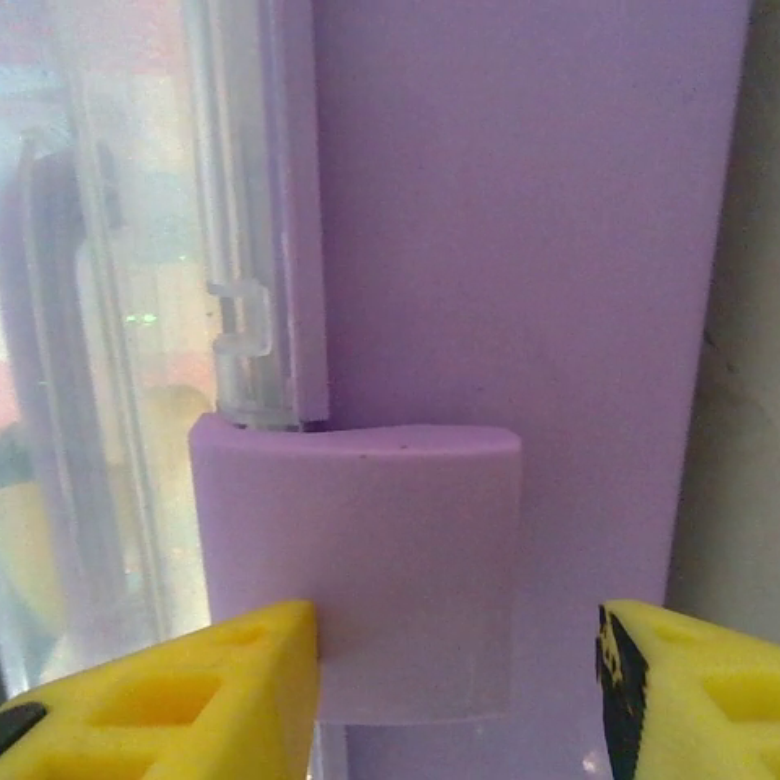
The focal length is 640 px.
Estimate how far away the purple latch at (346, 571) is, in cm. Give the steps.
Physical size ≈ 4.4 cm
Opposite edges: (206, 566), (513, 579)
Size in the image = √((513 - 206)² + (579 - 566)²) = 307 px
Depth = focal length · physical size / size in the image = 640 · 4.4 / 307 = 9.2 cm
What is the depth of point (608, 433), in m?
0.108
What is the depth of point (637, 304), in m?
0.102
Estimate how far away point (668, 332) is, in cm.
10.5
